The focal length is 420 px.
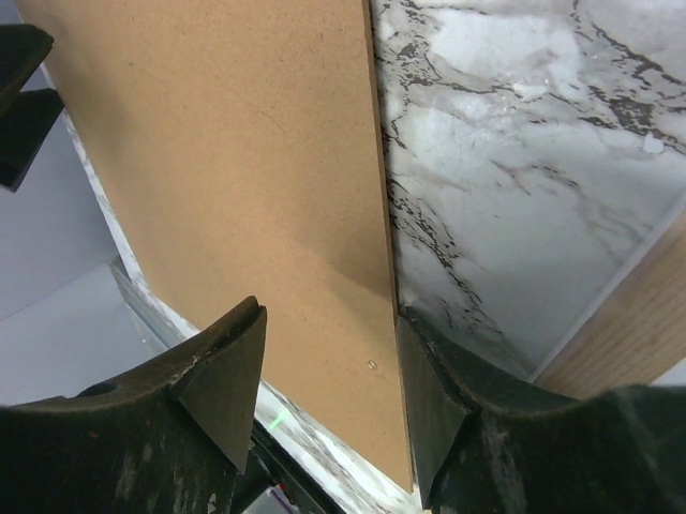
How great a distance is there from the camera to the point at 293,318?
215 millimetres

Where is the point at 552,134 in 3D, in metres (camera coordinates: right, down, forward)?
(0.043, -0.026, 0.086)

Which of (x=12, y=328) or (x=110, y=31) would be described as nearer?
(x=110, y=31)

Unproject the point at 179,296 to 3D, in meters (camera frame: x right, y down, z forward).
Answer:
(-0.141, 0.030, 0.353)

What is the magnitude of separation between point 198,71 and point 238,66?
0.029 meters

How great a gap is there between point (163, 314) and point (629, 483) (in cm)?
47.0

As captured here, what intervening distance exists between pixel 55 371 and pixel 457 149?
0.624m

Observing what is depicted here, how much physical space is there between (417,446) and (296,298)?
0.107m

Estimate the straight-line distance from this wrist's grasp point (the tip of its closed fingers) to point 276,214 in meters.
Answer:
0.053

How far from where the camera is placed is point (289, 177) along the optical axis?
15.6 cm

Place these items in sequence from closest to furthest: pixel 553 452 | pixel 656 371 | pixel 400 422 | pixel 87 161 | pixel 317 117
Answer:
pixel 553 452 < pixel 656 371 < pixel 317 117 < pixel 400 422 < pixel 87 161

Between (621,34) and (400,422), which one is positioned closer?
(621,34)

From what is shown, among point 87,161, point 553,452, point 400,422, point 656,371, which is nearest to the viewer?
point 553,452

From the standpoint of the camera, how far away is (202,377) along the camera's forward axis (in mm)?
86

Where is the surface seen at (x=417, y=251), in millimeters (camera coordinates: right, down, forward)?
(22, -3, 131)

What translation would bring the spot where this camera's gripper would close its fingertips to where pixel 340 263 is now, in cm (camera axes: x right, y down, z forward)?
(0.4, -1.8, 1.1)

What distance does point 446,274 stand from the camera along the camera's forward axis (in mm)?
128

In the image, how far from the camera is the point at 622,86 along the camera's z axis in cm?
7.4

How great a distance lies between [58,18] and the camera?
241mm

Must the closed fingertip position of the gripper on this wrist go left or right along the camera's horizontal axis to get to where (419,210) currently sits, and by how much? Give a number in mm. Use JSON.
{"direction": "right", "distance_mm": 27}

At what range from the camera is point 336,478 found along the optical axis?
30.7cm

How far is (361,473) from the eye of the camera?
26.3cm

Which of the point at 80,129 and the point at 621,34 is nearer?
the point at 621,34

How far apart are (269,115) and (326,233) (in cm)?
4.7

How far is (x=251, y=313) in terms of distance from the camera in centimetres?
13.4

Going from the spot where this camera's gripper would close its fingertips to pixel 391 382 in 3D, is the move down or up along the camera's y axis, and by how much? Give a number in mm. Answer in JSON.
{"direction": "down", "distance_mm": 32}
